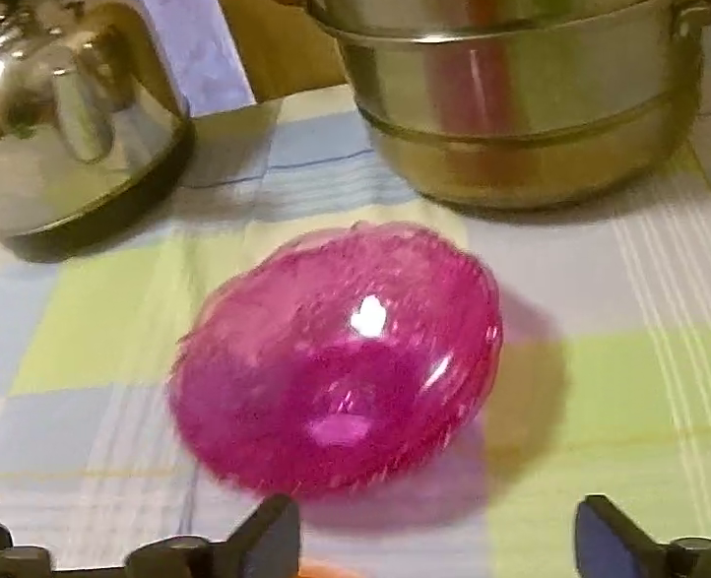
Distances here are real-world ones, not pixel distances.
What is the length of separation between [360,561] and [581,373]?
15.4 cm

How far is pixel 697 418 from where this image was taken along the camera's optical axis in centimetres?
34.3

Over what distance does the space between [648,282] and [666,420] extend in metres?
0.102

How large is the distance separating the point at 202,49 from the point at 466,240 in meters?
1.223

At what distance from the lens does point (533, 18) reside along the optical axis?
375mm

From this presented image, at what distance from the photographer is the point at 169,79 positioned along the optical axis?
62.5 centimetres

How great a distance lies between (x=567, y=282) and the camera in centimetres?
43.7

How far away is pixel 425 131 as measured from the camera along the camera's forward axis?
45.8cm

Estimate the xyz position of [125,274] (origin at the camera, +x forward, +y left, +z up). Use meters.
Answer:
(0.574, 0.185, 0.013)

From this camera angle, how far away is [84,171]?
56.8cm

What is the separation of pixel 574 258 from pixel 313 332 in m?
0.168

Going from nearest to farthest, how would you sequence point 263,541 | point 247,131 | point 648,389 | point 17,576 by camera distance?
point 17,576
point 263,541
point 648,389
point 247,131

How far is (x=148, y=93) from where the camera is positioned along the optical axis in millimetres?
589

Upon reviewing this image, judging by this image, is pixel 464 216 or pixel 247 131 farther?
pixel 247 131

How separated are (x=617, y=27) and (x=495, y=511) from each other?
27.1cm

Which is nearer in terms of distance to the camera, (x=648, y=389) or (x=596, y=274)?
(x=648, y=389)

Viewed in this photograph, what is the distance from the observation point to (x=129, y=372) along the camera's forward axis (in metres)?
0.492

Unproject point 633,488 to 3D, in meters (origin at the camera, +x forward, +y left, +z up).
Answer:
(0.327, -0.132, -0.095)

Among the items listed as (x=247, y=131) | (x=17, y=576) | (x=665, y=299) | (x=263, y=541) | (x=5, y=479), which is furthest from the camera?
(x=247, y=131)

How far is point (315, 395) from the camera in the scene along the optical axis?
0.415 meters

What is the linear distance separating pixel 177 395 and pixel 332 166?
271mm

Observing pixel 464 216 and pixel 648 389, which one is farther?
pixel 464 216

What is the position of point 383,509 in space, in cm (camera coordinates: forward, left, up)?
(36.0, -1.3, -11.1)
